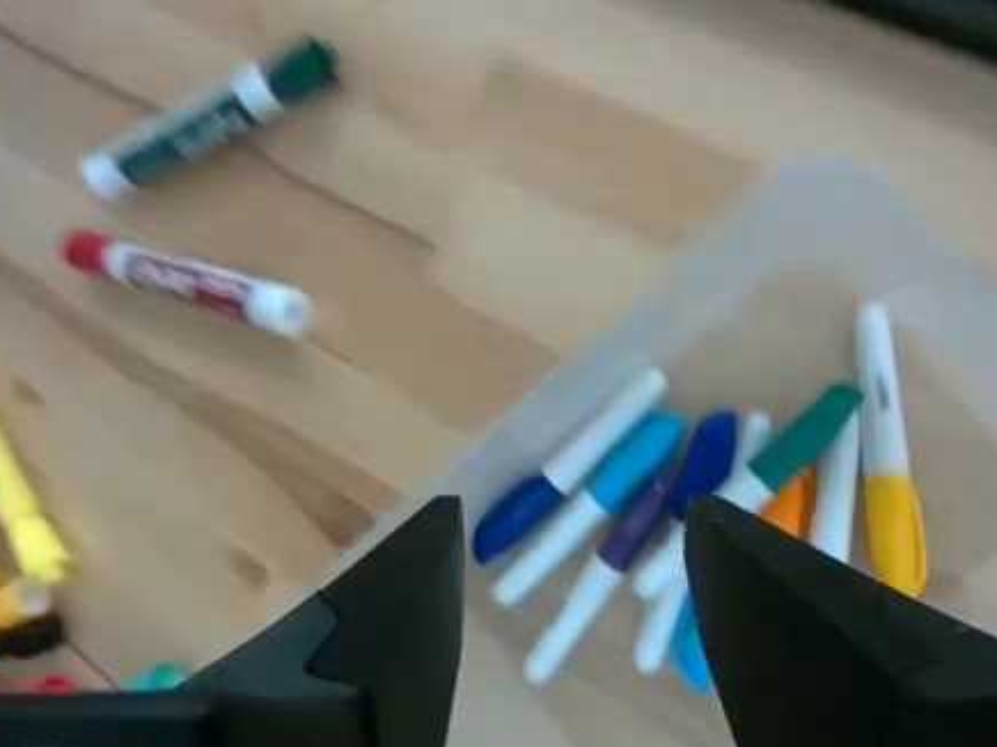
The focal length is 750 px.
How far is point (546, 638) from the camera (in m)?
0.252
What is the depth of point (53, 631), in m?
0.322
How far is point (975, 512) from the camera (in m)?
0.220
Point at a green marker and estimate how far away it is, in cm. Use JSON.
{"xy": [276, 83], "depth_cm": 28.6}
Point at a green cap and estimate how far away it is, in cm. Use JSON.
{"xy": [794, 447], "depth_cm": 22.0}
